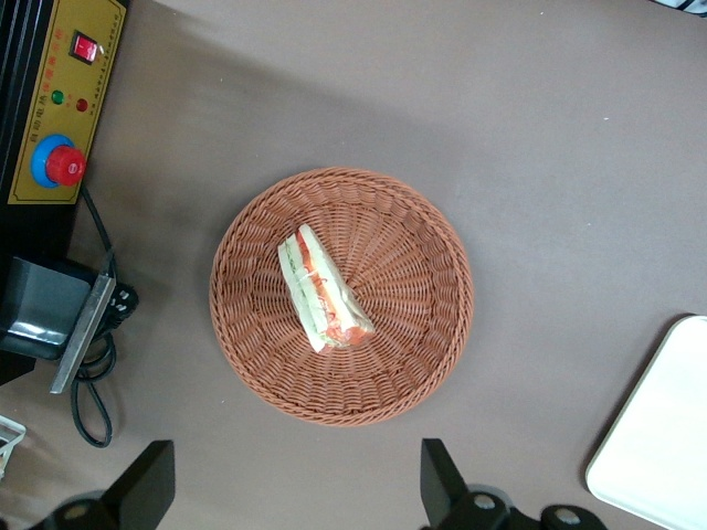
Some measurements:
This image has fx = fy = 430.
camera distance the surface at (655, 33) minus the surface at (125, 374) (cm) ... -8.6
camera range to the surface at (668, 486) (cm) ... 53.9
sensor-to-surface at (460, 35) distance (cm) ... 48.3
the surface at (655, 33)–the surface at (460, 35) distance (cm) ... 21.3
